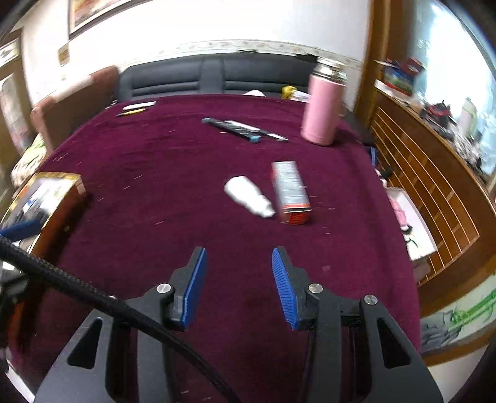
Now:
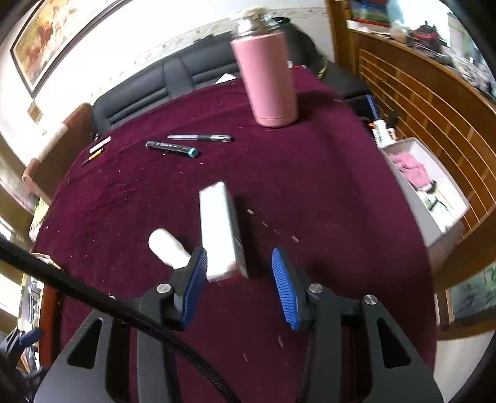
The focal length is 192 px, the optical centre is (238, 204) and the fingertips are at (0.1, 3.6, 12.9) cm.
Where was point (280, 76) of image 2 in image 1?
[334, 113]
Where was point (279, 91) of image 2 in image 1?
[329, 122]
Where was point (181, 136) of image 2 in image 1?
[239, 124]
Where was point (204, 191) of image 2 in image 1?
[280, 164]
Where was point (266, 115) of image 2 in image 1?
[314, 133]
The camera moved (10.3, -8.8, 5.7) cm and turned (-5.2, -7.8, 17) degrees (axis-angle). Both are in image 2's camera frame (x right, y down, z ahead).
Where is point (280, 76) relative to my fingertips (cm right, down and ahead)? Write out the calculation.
Same point in image 1: (334, 113)
Lens distortion: too large to triangulate
Depth by eye ≈ 20.2 cm
Right of the camera ≈ 5.3 cm
Down from the camera ≈ -16.4 cm
Offset = (right, down, depth) - fingertips = (5.3, -16.4, 20.2) - (0.1, 3.6, 12.9) = (5.2, -20.0, 7.3) cm
Between the fingers? no
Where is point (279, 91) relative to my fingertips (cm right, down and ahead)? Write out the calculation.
Same point in image 1: (329, 122)
Lens distortion: too large to triangulate
Depth by eye ≈ 22.0 cm
Right of the camera ≈ 5.4 cm
Down from the camera ≈ -15.0 cm
Offset = (right, down, depth) - fingertips = (5.4, -15.0, 22.0) - (0.1, 3.6, 12.9) = (5.3, -18.6, 9.1) cm
Between the fingers? no
